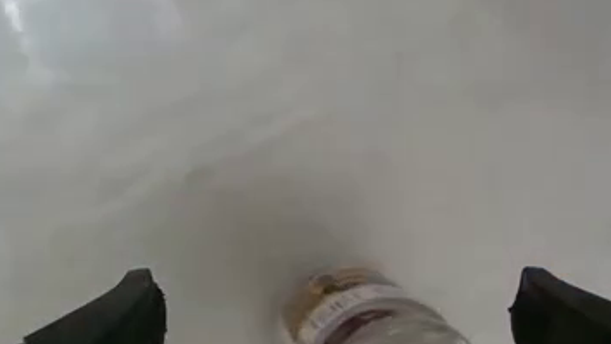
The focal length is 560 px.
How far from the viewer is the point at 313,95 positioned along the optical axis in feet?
0.493

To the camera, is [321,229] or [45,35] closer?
[45,35]

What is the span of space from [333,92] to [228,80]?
28 mm

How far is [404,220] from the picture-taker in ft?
0.526

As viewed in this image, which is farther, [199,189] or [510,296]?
[510,296]

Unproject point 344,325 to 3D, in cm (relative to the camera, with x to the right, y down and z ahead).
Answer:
(0.9, 3.6, 12.8)

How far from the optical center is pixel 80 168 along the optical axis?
0.137 m

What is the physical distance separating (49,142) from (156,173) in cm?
2.7

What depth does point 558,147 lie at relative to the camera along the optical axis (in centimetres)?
17.1

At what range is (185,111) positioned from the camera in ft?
0.466

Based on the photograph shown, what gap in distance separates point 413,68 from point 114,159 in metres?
0.083

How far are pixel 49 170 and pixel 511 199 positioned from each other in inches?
5.09

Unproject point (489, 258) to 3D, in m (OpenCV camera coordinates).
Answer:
(0.055, 0.026, 0.169)

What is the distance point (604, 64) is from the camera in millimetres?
172

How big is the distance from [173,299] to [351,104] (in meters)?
0.071

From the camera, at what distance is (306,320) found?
5.54 inches

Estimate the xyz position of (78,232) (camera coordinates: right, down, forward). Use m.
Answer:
(-0.058, 0.015, 0.138)

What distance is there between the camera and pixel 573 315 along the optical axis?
0.086 meters

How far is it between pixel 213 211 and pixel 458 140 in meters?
0.072

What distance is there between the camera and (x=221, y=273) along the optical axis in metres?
0.149

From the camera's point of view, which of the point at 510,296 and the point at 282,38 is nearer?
the point at 282,38
